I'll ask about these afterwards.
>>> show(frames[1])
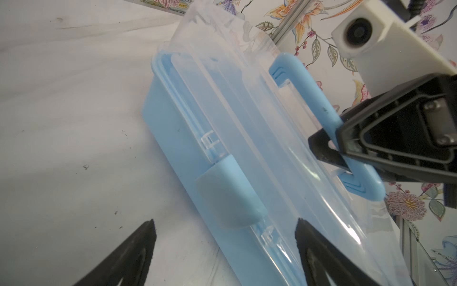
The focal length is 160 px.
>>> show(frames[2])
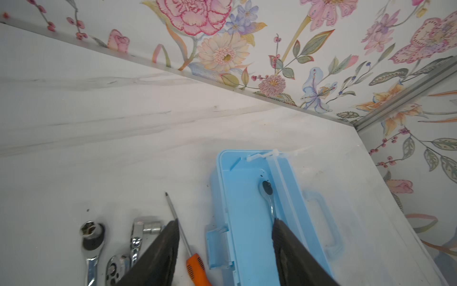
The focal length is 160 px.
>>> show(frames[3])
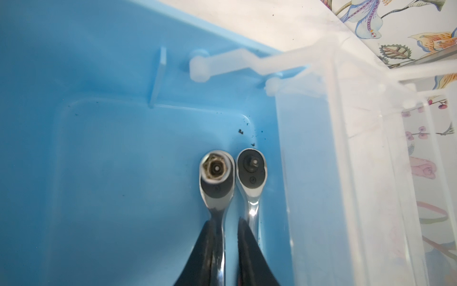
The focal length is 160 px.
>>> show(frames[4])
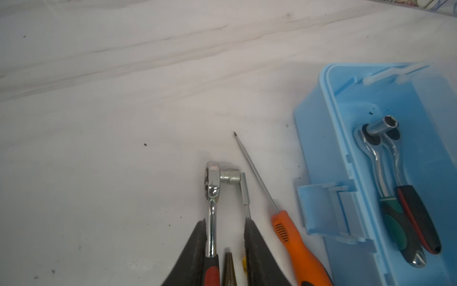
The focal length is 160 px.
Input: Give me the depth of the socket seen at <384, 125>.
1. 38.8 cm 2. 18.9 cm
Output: 2
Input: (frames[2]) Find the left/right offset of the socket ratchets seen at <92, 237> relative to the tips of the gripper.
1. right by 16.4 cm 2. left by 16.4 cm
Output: 2
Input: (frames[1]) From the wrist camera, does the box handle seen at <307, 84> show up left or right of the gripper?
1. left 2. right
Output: 2
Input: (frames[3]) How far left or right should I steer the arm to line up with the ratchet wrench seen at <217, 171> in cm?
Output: Left by 0.5 cm.
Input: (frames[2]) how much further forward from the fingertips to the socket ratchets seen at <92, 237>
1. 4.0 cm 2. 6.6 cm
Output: 2
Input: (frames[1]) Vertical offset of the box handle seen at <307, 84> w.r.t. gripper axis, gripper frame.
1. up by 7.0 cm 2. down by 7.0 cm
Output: 1
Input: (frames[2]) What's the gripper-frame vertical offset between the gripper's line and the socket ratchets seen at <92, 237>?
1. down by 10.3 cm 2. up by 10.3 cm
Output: 1
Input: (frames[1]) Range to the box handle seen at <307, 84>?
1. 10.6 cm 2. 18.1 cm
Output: 1
